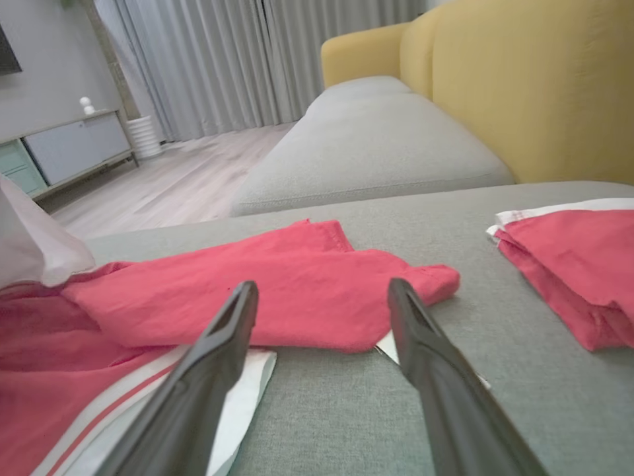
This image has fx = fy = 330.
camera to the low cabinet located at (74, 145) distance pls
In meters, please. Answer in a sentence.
The low cabinet located at (74, 145) sits about 2.31 metres away.

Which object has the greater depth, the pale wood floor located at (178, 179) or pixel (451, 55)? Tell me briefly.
The pale wood floor located at (178, 179), I'd say.

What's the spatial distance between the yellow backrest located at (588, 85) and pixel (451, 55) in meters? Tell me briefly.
roughly 0.74 metres

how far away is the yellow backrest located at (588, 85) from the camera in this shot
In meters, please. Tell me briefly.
Around 0.45 metres.

